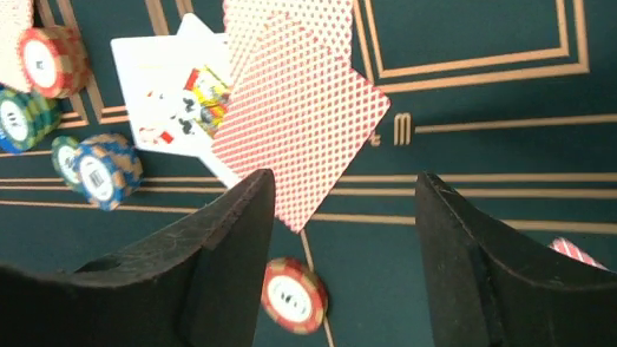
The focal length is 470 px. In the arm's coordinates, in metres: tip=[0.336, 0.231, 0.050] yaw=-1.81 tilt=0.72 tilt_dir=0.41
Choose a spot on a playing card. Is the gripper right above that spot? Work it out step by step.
Playing card: at (302, 113)
Where the gripper would land: (398, 140)
Gap right in the picture ≈ -0.044 m
Gap up in the picture ≈ 0.005 m
Picture right, in the arm's axes = (cos(yaw), sin(yaw)) = (cos(-1.81), sin(-1.81)) = (-0.237, -0.972)
Picture up, in the arm's axes = (-sin(yaw), cos(yaw)) = (0.972, -0.237)
Move = gap right × picture right + gap up × picture up = -0.044 × (-0.237, -0.972) + 0.005 × (0.972, -0.237) = (0.015, 0.042) m
New position = tip + move = (0.336, 0.231) + (0.015, 0.042) = (0.351, 0.273) m
Length of the move = √(0.015² + 0.042²) = 0.045 m
Lined up (within 0.02 m)? 0.045 ≥ 0.02, so no
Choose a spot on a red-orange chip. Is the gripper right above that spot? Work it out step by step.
Red-orange chip: at (294, 295)
Where the gripper would land: (398, 140)
Gap right in the picture ≈ -0.050 m
Gap up in the picture ≈ -0.090 m
Picture right, in the arm's axes = (cos(yaw), sin(yaw)) = (cos(-1.81), sin(-1.81)) = (-0.237, -0.972)
Picture up, in the arm's axes = (-sin(yaw), cos(yaw)) = (0.972, -0.237)
Move = gap right × picture right + gap up × picture up = -0.050 × (-0.237, -0.972) + (-0.090) × (0.972, -0.237) = (-0.076, 0.070) m
New position = tip + move = (0.336, 0.231) + (-0.076, 0.070) = (0.260, 0.301) m
Length of the move = √((-0.076)² + 0.070²) = 0.103 m
Lined up (within 0.02 m)? 0.103 ≥ 0.02, so no
